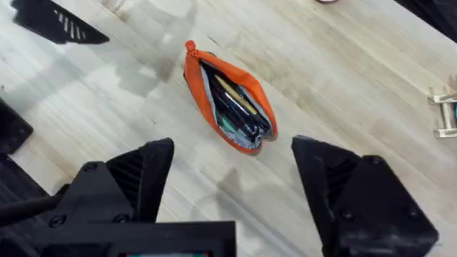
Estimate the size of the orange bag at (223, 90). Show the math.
True size: about 21.4 cm
Endpoints: (187, 49), (264, 138)
Apparent size = sqrt((264 - 187)^2 + (138 - 49)^2) = 118 px
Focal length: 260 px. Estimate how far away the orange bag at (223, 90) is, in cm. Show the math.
Distance from the camera = focal length * true size / apparent size = 260 * 21.4 / 118 = 47.2 cm
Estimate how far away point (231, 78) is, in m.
0.45
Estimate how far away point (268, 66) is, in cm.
54.3
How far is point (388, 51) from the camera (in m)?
0.54
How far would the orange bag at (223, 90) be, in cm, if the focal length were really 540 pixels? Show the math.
Distance from the camera = focal length * true size / apparent size = 540 * 21.4 / 118 = 97.9 cm
